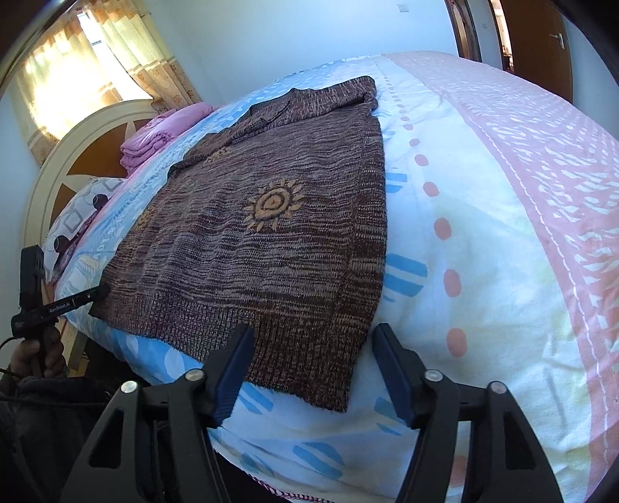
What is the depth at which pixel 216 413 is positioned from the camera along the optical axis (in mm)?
60

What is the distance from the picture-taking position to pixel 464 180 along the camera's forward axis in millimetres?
132

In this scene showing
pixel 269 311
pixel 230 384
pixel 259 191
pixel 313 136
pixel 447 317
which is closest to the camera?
pixel 230 384

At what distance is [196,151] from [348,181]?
413 mm

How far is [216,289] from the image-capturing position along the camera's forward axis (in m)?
0.16

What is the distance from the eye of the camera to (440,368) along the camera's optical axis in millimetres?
90

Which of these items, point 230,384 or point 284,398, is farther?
point 284,398

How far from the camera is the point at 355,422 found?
0.314 feet

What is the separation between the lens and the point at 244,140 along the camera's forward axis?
0.33 meters

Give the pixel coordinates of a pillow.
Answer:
(77,221)

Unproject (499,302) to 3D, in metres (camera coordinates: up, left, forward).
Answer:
(-0.018, -0.092, 0.089)

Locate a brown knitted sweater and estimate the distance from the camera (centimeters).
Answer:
(271, 252), 15.8 centimeters

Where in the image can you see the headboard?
(58, 166)

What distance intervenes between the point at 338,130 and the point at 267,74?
7.769 feet

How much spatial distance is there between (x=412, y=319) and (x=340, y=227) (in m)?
0.07

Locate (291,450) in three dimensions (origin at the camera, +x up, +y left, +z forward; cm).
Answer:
(-10.0, 1.1, 10.1)

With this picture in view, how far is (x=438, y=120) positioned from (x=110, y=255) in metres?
0.52

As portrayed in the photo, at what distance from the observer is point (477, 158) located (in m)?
0.14

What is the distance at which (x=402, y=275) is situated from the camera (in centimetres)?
12.0

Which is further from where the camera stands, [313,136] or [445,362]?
[313,136]
